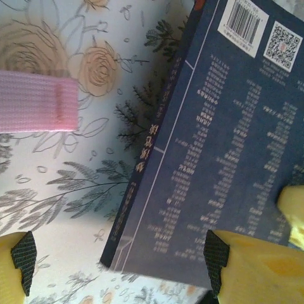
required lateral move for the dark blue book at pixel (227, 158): Right.
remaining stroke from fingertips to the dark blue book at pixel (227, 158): 63 mm.
